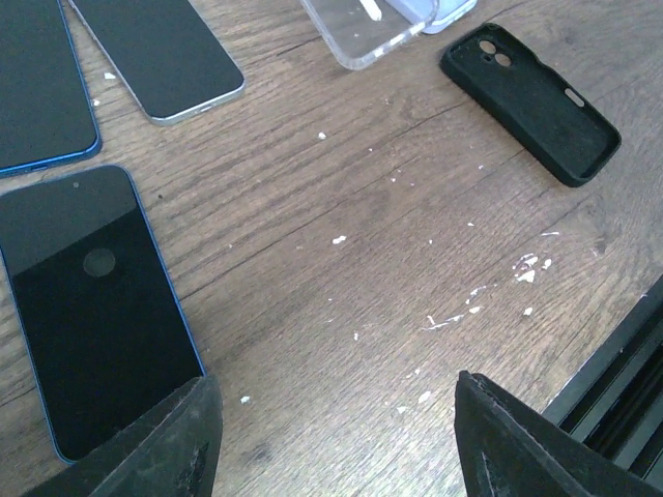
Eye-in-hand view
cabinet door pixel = Cabinet door not visible
